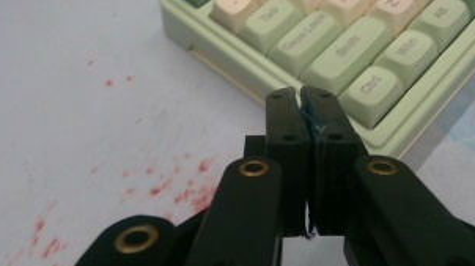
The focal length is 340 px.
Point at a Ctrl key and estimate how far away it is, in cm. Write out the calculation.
Pixel: (376, 90)
Edge pixels: (357, 78), (388, 109)
Apparent size = √((388 - 357)² + (109 - 78)²) = 44 px
Real size ≈ 1.7 cm
Depth = focal length · real size / apparent size = 340 · 1.7 / 44 = 13.1 cm
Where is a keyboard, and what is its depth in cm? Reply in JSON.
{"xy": [373, 24], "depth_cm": 14.1}
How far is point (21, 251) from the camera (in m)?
0.150
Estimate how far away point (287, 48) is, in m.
0.142
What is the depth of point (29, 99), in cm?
19.5
